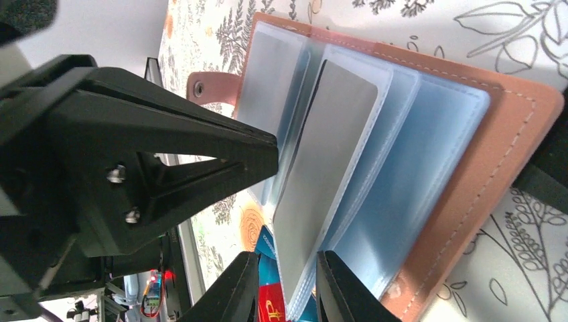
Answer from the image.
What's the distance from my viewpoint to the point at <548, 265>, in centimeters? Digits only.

6.8

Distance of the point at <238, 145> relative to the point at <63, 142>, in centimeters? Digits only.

5.7

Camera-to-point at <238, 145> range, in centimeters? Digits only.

11.6

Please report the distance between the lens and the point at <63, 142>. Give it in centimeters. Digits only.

9.0

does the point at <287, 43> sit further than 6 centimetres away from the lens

Yep

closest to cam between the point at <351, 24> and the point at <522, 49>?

point at <522, 49>

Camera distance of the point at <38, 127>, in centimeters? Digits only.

8.4

